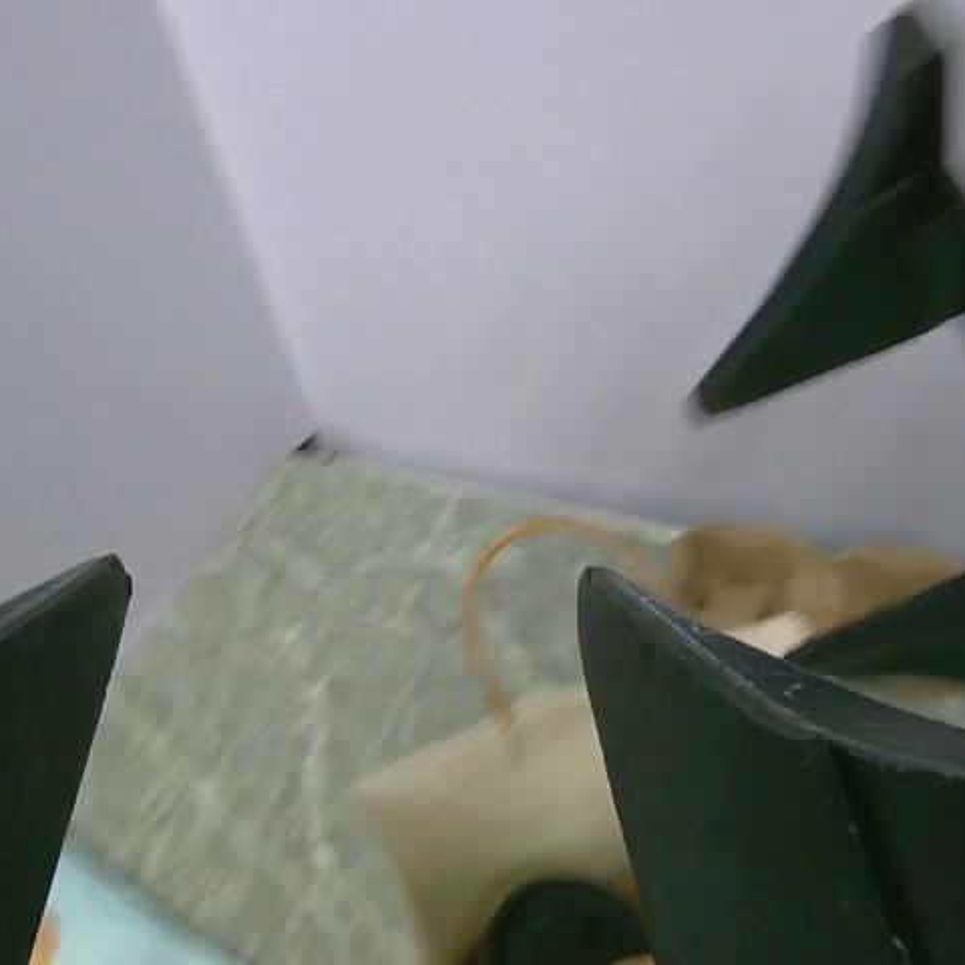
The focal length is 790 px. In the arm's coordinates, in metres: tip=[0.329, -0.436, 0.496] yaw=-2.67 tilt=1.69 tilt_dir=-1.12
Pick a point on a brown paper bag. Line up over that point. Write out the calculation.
Brown paper bag: pixel (495, 809)
Spot straight below the gripper: below the image
Error right in the image ≈ 0.002 m
Error up in the image ≈ 0.078 m
Image right, in the arm's axes = (cos(yaw), sin(yaw)) = (cos(-2.67), sin(-2.67)) = (-0.891, -0.454)
Image up, in the arm's axes = (-sin(yaw), cos(yaw)) = (0.454, -0.891)
Move = error right * image right + error up * image up = 0.002 * (-0.891, -0.454) + 0.078 * (0.454, -0.891) = (0.034, -0.070) m
New position = tip + move = (0.329, -0.436) + (0.034, -0.070) = (0.363, -0.506) m
Distance to move = sqrt(0.034^2 + (-0.070)^2) = 0.078 m
Lined up before the move (within 0.02 m)? 0.078 >= 0.02, so no
